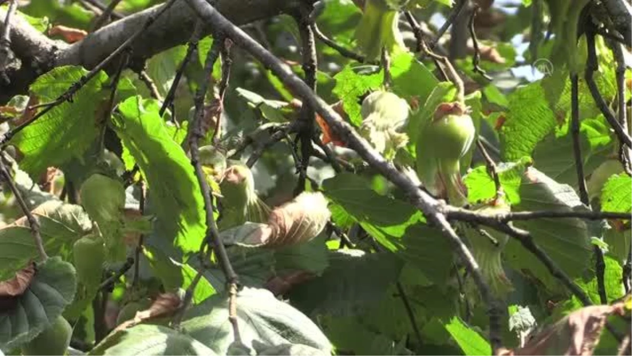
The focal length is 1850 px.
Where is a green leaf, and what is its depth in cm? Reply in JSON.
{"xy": [163, 172], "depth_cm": 86.5}
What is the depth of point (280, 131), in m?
0.919
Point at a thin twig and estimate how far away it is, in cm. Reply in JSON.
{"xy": [206, 188], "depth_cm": 77.7}
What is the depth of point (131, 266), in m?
0.916
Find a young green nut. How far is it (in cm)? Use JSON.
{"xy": [445, 151], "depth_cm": 79.8}
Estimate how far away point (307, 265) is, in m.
0.918
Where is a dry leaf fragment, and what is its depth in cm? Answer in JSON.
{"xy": [155, 309], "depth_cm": 79.5}
